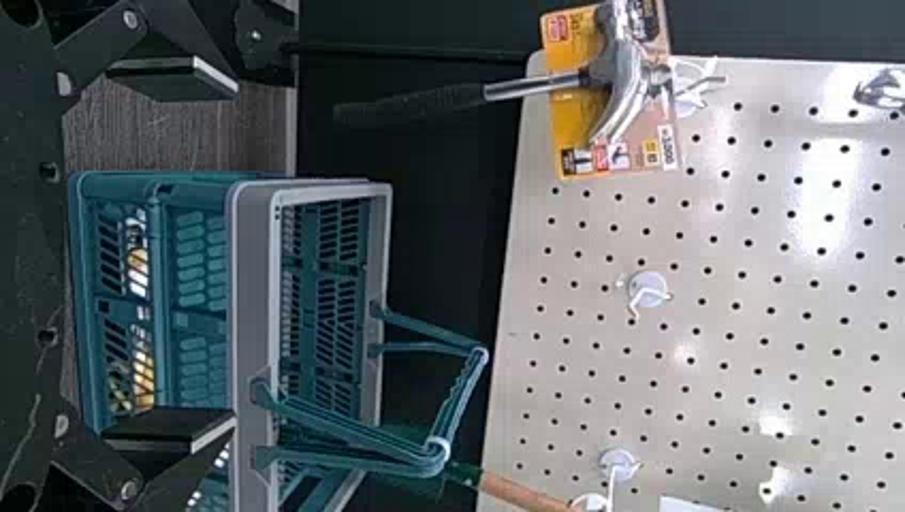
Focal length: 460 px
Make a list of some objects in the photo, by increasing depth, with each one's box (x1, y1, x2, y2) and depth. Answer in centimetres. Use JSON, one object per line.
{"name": "teal plastic shopping basket", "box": [70, 171, 487, 512], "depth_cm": 29.2}
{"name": "hammer", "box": [333, 0, 670, 143], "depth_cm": 31.6}
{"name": "white pegboard hook", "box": [670, 58, 728, 117], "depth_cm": 37.6}
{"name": "white pegboard", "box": [485, 60, 905, 512], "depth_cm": 42.3}
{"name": "white pegboard hook", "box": [617, 271, 672, 320], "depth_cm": 42.9}

